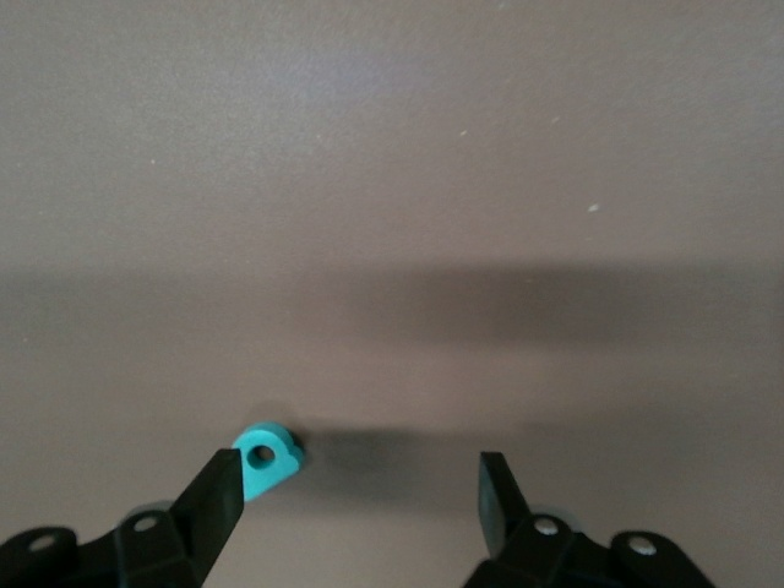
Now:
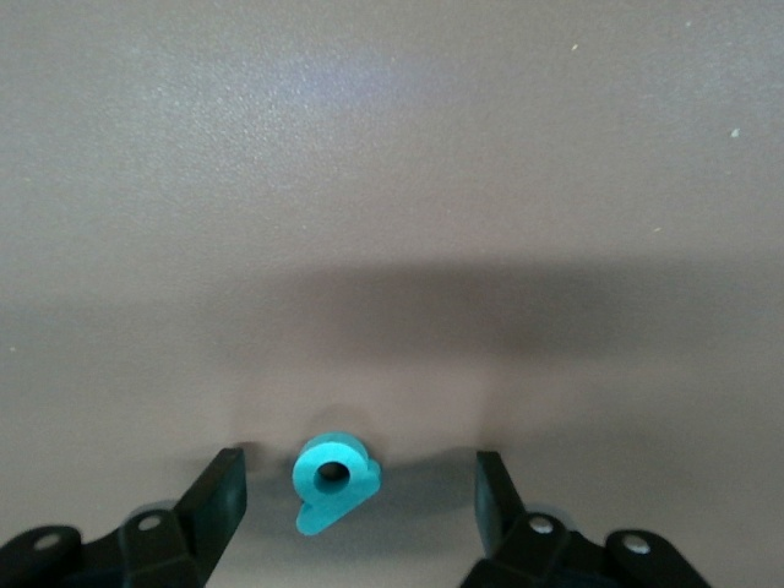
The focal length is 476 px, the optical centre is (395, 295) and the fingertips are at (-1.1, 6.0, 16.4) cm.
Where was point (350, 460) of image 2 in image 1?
[276, 445]
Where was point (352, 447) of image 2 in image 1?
[278, 436]
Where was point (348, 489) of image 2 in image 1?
[273, 467]
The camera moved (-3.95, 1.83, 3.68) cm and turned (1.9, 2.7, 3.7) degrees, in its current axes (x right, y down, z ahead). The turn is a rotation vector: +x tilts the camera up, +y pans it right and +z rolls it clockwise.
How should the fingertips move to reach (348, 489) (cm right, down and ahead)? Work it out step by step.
Match in image 1: (273, 467)
Lens distortion: small
With the camera's turn undone = (273, 467) rotated by (-1.9, -2.7, -3.7) degrees = (259, 496)
Disparity in x = 259 - 348 = -89 px
Pixels from centre = 259 - 395 = -136 px
Depth = (focal length * move right - pixels from centre * move ahead) / disparity = (476 * (-3.95) - (-136) * 3.68) / (-89) = (-1880.2 - (-500.48)) / (-89) = -1379.72 / (-89) = 15.5 cm
Right of the camera = (x - centre x) * depth / focal length = (348 - 395) * 15.5 / 476 = -1.5 cm
Down from the camera = (y - centre y) * depth / focal length = (489 - 295) * 15.5 / 476 = 6.3 cm
From the fingertips = (right, down, depth) - fingertips = (-1.5, 6.3, 15.5) - (-1.1, 6.0, 16.4) = (-0.4, 0.3, -0.9) cm
Between the fingers? yes
